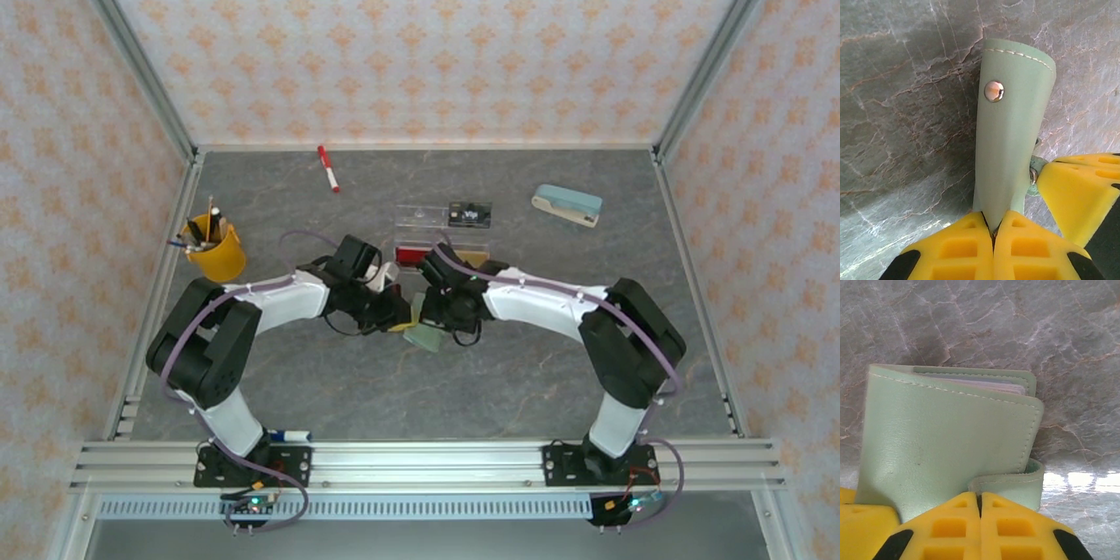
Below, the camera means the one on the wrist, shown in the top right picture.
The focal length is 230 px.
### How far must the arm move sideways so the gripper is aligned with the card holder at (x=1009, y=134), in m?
right 0.006

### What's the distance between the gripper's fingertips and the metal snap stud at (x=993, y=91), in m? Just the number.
0.054

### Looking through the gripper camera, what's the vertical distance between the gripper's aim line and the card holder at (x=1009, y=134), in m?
up 0.040

